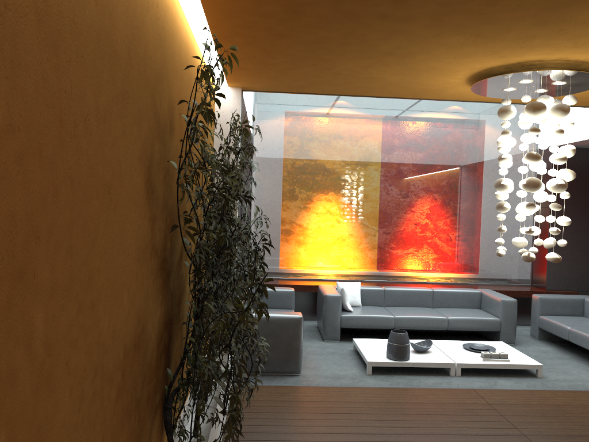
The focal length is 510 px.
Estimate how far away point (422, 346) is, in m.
6.128
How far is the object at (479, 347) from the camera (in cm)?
638.2
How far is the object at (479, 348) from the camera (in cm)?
638.2
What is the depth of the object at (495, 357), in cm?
593.2
